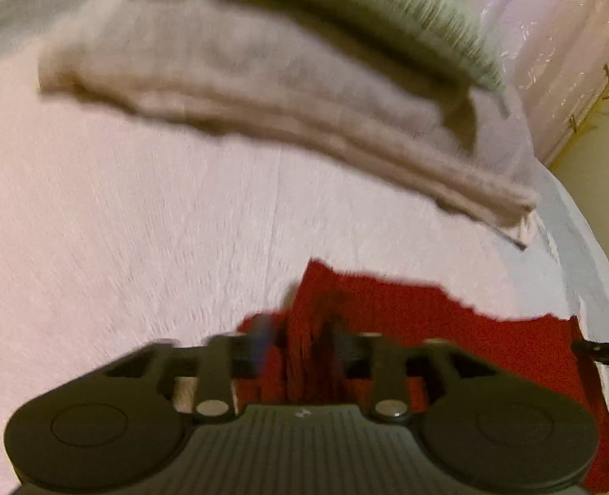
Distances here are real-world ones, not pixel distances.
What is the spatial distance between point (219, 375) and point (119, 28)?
0.319m

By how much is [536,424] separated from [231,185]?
231 millimetres

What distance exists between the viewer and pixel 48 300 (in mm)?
125

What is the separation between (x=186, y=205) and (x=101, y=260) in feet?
0.237

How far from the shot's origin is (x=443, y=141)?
32.1 cm

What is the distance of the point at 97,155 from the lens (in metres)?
0.196

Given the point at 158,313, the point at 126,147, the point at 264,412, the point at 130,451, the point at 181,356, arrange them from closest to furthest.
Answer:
the point at 130,451 < the point at 264,412 < the point at 181,356 < the point at 158,313 < the point at 126,147

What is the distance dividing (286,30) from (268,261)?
0.749 ft

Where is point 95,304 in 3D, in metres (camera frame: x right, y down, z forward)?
(-0.116, 0.031, 0.137)

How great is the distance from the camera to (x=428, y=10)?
226mm

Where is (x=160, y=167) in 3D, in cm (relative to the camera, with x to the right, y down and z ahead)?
(-11.1, -6.3, 21.2)

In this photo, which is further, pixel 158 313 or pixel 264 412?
pixel 158 313

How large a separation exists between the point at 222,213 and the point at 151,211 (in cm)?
5.1

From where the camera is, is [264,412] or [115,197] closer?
[264,412]

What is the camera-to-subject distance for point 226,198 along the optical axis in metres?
0.219

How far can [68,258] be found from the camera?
0.144 m

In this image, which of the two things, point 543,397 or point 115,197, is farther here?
point 115,197

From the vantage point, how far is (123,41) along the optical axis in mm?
202

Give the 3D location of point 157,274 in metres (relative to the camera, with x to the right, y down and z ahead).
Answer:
(-0.086, 0.015, 0.163)

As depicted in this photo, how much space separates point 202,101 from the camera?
0.245 m

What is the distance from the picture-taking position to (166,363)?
0.079 meters

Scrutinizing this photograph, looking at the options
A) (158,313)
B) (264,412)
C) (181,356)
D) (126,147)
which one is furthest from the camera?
(126,147)

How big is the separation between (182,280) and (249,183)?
10.2 centimetres
